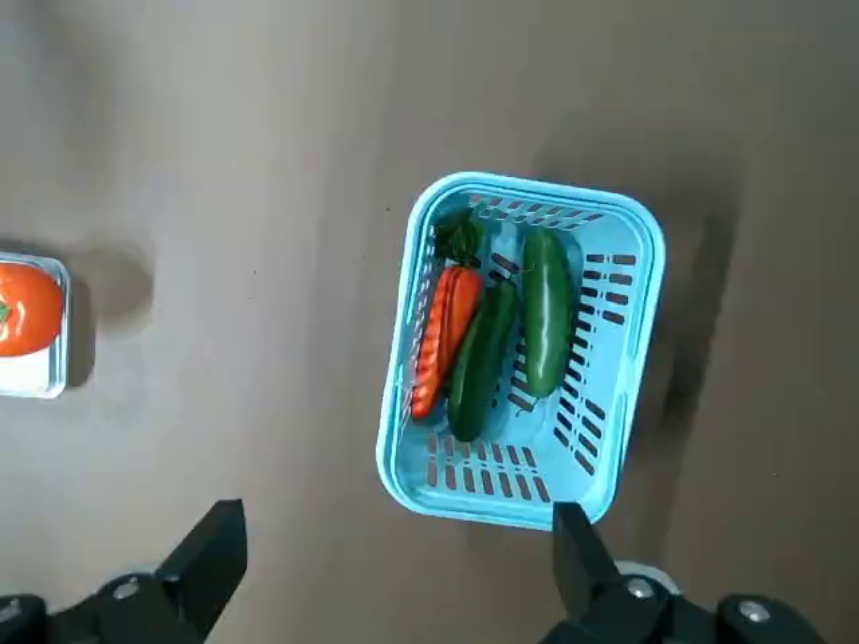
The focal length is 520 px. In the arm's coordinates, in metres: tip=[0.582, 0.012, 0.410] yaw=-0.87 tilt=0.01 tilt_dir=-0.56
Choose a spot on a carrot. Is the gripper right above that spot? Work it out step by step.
Carrot: at (440, 336)
Going straight down, the gripper lands at: (421, 338)
Error right in the picture: about 0.019 m
Error up in the picture: about 0.001 m
Picture right, in the arm's axes = (cos(yaw), sin(yaw)) = (cos(-0.87), sin(-0.87)) = (0.645, -0.764)
Picture up, in the arm's axes = (-sin(yaw), cos(yaw)) = (0.764, 0.645)
Move = error right * picture right + error up * picture up = 0.019 * (0.645, -0.764) + 0.001 * (0.764, 0.645) = (0.013, -0.014) m
Target = tip + move = (0.582, 0.012) + (0.013, -0.014) = (0.595, -0.002) m
Length of the move = sqrt(0.013^2 + (-0.014)^2) = 0.019 m
Lined up (within 0.02 m)? 0.019 < 0.02, so yes
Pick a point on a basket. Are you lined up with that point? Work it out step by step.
Basket: at (521, 346)
Going straight down, the gripper lands at: (421, 338)
Error right in the picture: about 0.106 m
Error up in the picture: about -0.016 m
Picture right, in the arm's axes = (cos(yaw), sin(yaw)) = (cos(-0.87), sin(-0.87)) = (0.645, -0.764)
Picture up, in the arm's axes = (-sin(yaw), cos(yaw)) = (0.764, 0.645)
Move = error right * picture right + error up * picture up = 0.106 * (0.645, -0.764) + (-0.016) * (0.764, 0.645) = (0.056, -0.091) m
Target = tip + move = (0.582, 0.012) + (0.056, -0.091) = (0.638, -0.079) m
Length of the move = sqrt(0.056^2 + (-0.091)^2) = 0.107 m
Lined up (within 0.02 m)? 0.107 >= 0.02, so no
